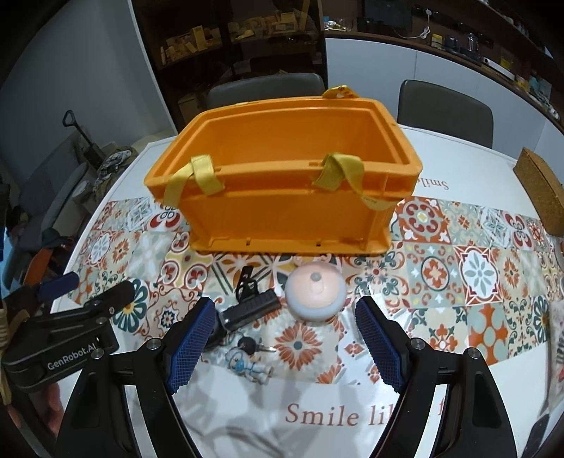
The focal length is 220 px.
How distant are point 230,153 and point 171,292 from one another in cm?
25.6

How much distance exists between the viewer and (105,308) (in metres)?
0.102

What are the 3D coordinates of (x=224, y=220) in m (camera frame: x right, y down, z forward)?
(-0.076, -0.028, 0.262)

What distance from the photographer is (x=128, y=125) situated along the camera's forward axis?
1.247 metres

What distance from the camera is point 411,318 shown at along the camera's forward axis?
225 millimetres

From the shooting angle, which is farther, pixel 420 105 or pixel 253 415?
pixel 420 105

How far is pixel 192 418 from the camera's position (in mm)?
184

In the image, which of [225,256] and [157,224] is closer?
[225,256]

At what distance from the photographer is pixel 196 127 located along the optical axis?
0.944 ft

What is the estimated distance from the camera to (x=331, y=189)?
18.4 centimetres

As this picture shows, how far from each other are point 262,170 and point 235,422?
0.271 meters

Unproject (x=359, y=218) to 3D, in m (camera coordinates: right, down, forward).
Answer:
(0.084, -0.027, 0.234)

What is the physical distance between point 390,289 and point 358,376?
0.380 feet

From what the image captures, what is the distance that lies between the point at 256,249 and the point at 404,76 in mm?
967

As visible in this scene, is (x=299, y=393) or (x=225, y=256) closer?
(x=299, y=393)

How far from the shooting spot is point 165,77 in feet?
2.552

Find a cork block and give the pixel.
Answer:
(539, 190)

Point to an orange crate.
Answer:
(288, 208)

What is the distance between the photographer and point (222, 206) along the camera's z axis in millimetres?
234

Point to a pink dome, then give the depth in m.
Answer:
(315,292), 0.229 m
